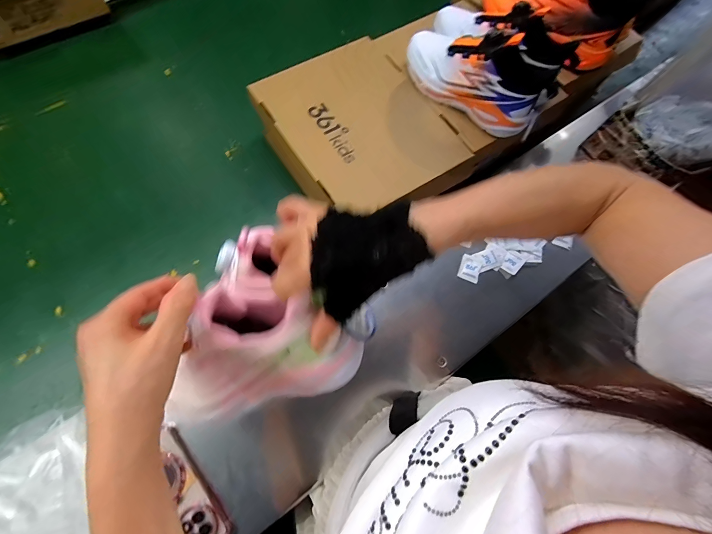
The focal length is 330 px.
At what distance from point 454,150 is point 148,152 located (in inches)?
22.75

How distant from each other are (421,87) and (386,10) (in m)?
0.682

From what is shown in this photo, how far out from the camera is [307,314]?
0.893 feet

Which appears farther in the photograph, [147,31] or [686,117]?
[147,31]

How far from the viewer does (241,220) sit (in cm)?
59.8

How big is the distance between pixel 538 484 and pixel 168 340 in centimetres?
22.6

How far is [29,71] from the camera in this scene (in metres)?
0.668

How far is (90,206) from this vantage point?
0.583 metres

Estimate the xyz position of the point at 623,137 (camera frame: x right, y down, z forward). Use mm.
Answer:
(487, -236, 607)

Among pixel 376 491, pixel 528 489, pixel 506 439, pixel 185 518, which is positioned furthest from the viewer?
pixel 185 518

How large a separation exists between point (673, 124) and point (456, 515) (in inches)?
29.39

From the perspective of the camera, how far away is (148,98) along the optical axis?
0.689m

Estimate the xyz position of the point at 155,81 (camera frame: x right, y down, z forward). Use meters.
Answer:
(-0.425, -0.393, 0.706)

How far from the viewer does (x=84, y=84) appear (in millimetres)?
677

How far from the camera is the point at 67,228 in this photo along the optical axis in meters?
0.571

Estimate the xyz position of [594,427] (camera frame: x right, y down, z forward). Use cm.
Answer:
(10.9, 7.3, 15.2)

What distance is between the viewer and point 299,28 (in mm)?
788

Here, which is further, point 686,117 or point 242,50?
point 242,50

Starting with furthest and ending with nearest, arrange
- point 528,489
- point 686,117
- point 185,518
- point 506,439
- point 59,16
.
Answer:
point 59,16
point 686,117
point 185,518
point 506,439
point 528,489

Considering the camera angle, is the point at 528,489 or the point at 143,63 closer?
the point at 528,489

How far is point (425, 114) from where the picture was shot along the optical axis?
0.595m

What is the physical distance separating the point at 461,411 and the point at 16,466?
0.544 metres

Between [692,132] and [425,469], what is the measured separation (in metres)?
0.714
